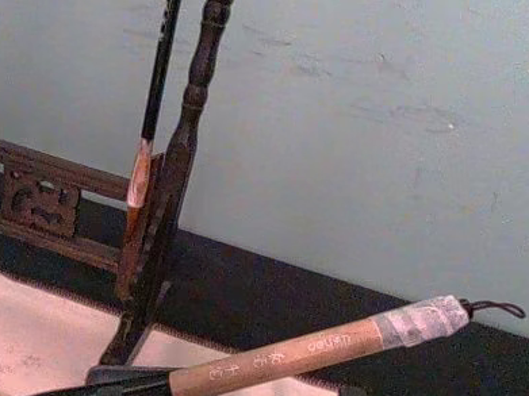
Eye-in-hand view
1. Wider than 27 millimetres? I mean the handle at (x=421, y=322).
No.
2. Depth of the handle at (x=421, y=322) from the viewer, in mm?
194 millimetres.
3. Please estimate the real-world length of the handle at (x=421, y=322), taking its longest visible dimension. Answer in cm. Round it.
11 centimetres.
